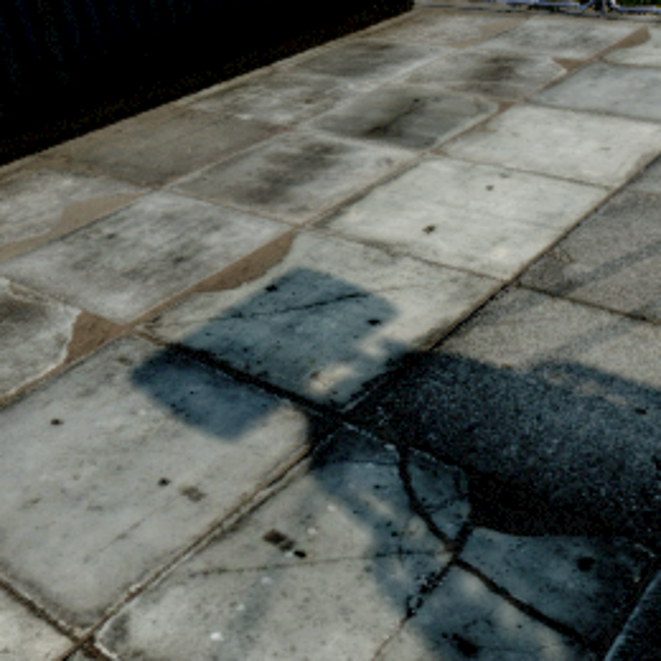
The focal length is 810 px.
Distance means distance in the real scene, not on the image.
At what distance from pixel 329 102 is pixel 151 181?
292 cm

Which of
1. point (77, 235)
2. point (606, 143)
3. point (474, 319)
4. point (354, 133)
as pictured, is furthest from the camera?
point (354, 133)

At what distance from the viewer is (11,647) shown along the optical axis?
3.69 metres

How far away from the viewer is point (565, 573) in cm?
377

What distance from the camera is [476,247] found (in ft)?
22.2

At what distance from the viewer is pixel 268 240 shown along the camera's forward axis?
722 cm

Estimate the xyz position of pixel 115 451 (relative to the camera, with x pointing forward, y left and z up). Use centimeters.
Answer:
(487, 128, -74)

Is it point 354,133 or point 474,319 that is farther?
point 354,133

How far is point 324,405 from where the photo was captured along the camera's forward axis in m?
5.08

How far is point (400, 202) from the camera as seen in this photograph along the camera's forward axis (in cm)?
768

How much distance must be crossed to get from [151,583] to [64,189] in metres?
5.78

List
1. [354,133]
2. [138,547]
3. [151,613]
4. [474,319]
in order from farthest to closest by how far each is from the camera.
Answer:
[354,133]
[474,319]
[138,547]
[151,613]

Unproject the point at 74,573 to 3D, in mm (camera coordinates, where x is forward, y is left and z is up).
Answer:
(4053, 1287, -1239)

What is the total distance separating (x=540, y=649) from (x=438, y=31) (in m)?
11.6

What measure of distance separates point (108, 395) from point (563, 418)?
291cm

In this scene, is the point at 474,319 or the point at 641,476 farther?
the point at 474,319

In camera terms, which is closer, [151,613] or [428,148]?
[151,613]

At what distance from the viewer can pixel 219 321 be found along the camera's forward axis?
20.0 feet

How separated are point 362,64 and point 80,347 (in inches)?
296

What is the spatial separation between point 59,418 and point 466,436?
2.58 metres

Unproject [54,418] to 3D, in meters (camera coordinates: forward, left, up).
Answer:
(5.21, 1.76, -0.58)

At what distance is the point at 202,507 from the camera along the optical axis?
173 inches

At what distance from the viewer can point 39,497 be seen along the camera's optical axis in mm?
4573
